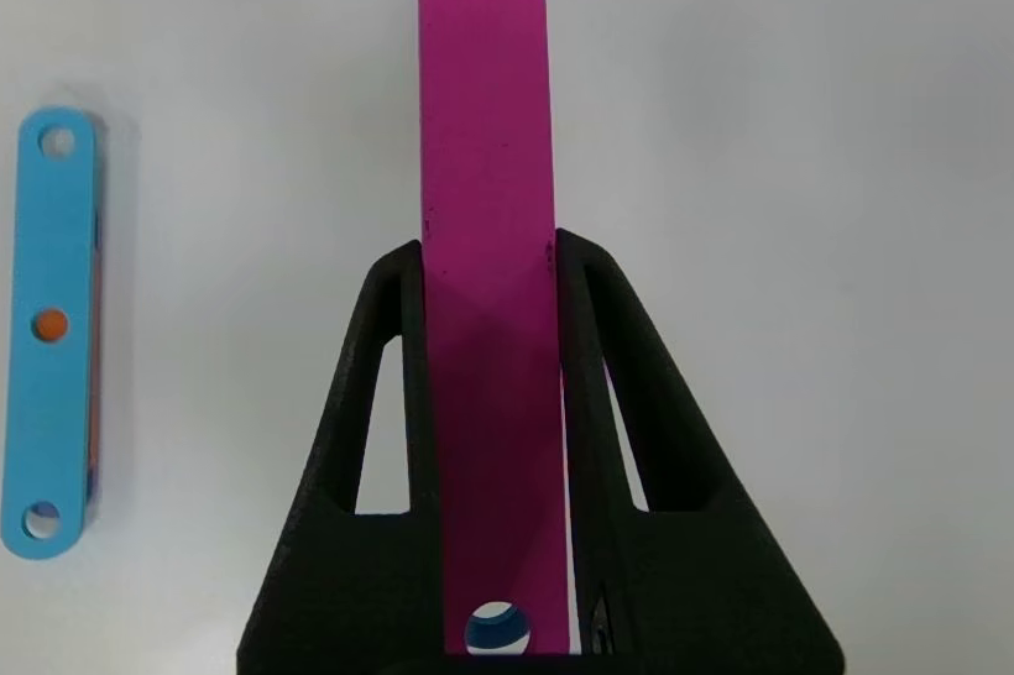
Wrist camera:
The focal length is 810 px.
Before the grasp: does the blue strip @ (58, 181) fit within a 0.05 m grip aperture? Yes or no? yes
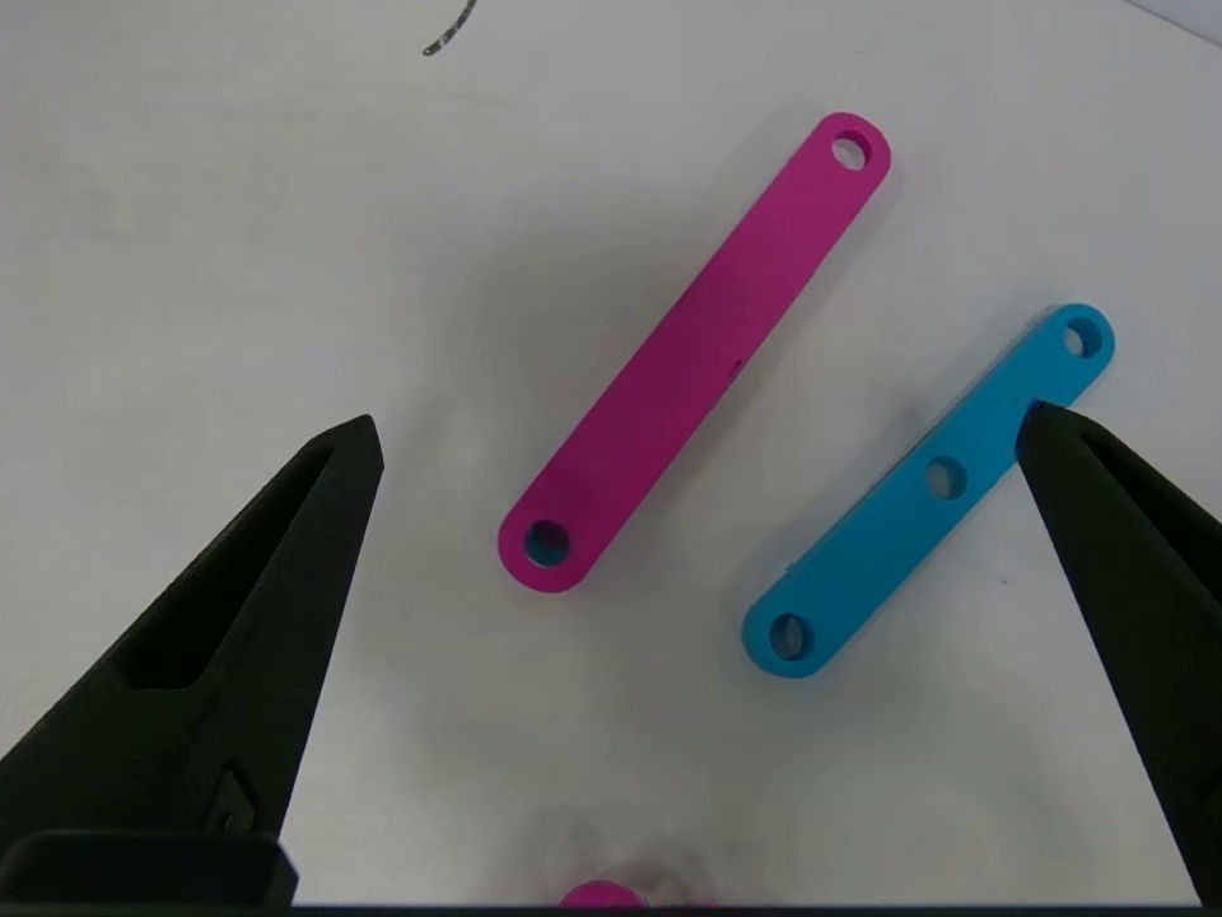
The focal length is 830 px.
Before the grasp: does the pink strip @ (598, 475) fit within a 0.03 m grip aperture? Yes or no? yes
